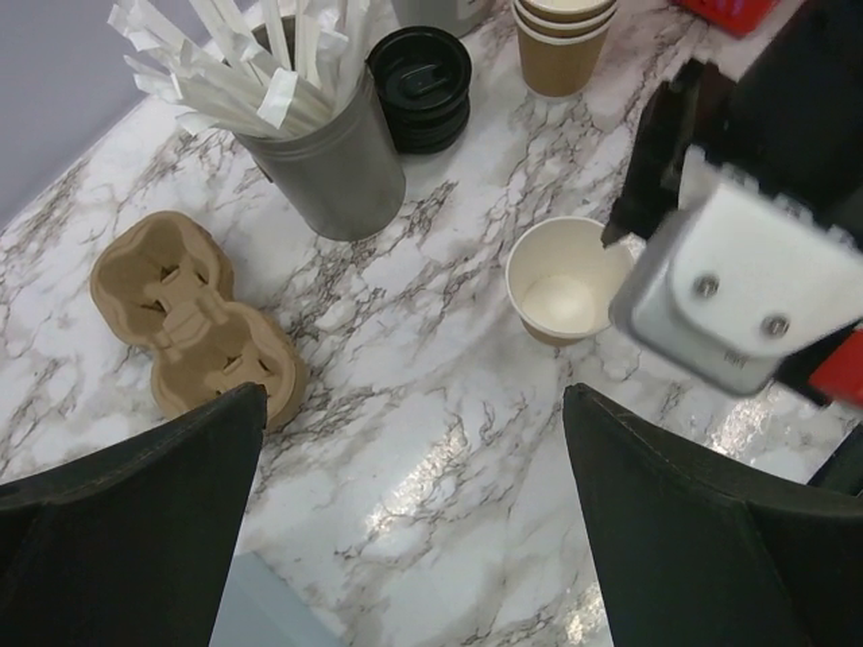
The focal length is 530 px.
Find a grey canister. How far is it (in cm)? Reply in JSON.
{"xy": [340, 174], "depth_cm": 39.6}
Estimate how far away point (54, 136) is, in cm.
53.5
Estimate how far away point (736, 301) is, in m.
0.131
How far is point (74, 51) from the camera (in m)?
0.497
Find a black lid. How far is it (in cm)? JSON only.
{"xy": [421, 66], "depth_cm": 46.3}
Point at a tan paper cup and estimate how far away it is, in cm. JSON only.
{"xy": [558, 66], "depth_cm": 44.4}
